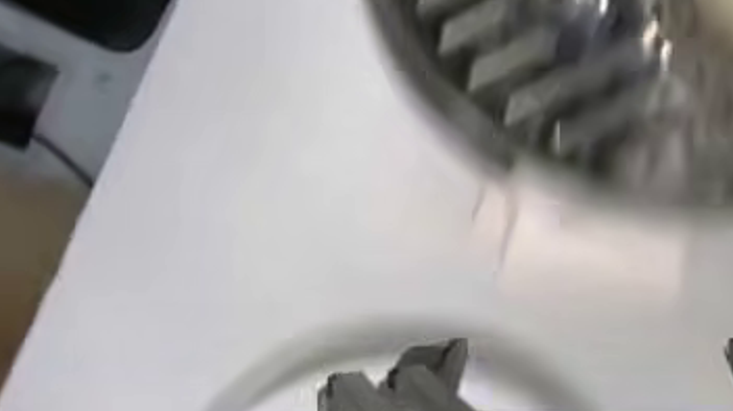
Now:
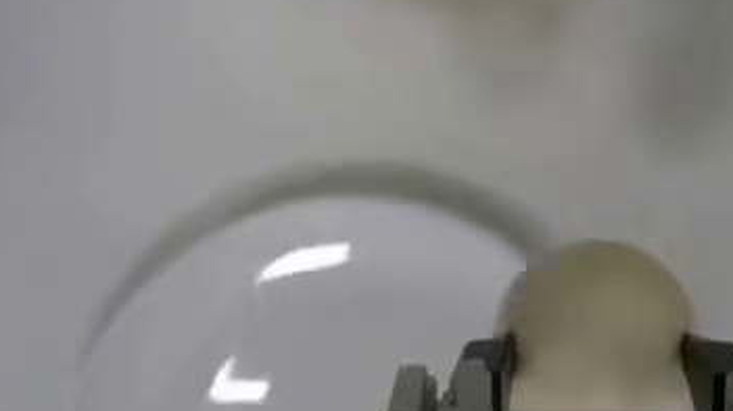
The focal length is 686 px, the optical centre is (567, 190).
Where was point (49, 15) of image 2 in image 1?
[192, 168]
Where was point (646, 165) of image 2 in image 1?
[693, 369]
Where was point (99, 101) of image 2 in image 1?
[221, 250]
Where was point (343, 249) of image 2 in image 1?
out of view
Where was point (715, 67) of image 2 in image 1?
out of view
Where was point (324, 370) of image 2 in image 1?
out of view
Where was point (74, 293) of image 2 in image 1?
out of view
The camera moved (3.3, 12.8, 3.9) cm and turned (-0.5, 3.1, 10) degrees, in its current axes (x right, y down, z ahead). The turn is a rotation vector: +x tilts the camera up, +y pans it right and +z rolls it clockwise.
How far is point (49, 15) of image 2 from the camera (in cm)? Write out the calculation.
Same point in image 1: (192, 168)
Lens distortion: small
Without the rotation = (192, 168) rotated by (0.5, -3.1, -10) degrees = (144, 232)
Disparity in y = 232 − 15 = 217 px
Pixels from centre = 232 − 190 = 42 px
Depth = (focal length × move down − pixels from centre × move ahead) / disparity = (686 × 12.8 − 42 × 3.9) / 217 = (8780.8 − 163.8) / 217 = 8617 / 217 = 39.7 cm
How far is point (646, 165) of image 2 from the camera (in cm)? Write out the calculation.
Same point in image 1: (693, 369)
Lens distortion: small
Without the rotation = (693, 369) rotated by (0.5, -3.1, -10) degrees = (683, 340)
Disparity in y = 340 − 165 = 175 px
Pixels from centre = 340 − 190 = 150 px
Depth = (focal length × move down − pixels from centre × move ahead) / disparity = (686 × 12.8 − 150 × 3.9) / 175 = (8780.8 − 585) / 175 = 8195.8 / 175 = 46.8 cm
